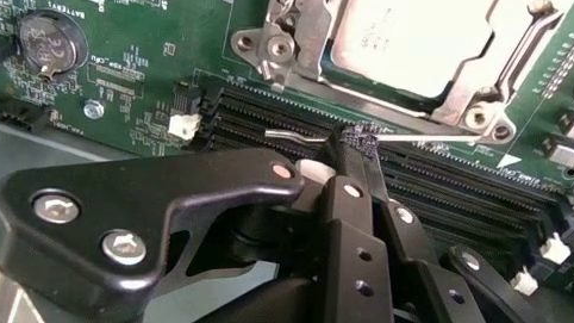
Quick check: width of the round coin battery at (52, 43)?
2.3 centimetres
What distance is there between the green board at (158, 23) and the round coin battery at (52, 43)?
3.9 centimetres
